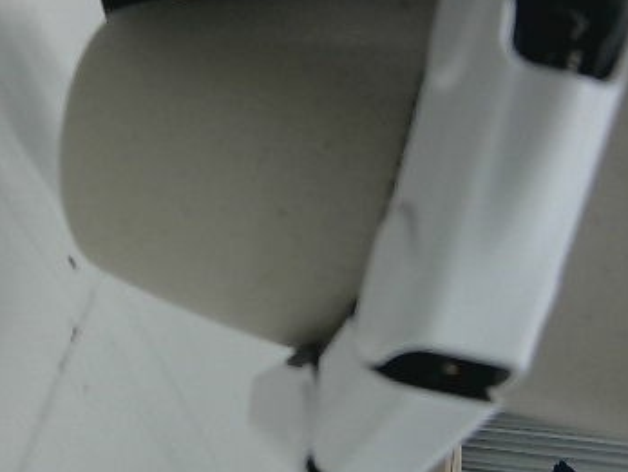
1. Find which of the spot at (194, 396) and the spot at (449, 26) lies farther from the camera. Format: JSON
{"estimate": "spot at (194, 396)"}
2. Find which of the spot at (42, 198) and the spot at (424, 96) lies farther from the camera. Format: JSON
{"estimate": "spot at (42, 198)"}
3. Find which of the spot at (228, 62) and the spot at (9, 331) lies farther from the camera. Format: JSON
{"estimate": "spot at (9, 331)"}
4. Is the spot at (471, 402) more distant from the camera than 4 cm? Format: JSON
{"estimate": true}
5. Please determine how far apart the spot at (194, 396) and the spot at (228, 62) are. Give it in cm. Format: JSON
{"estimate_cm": 36.9}
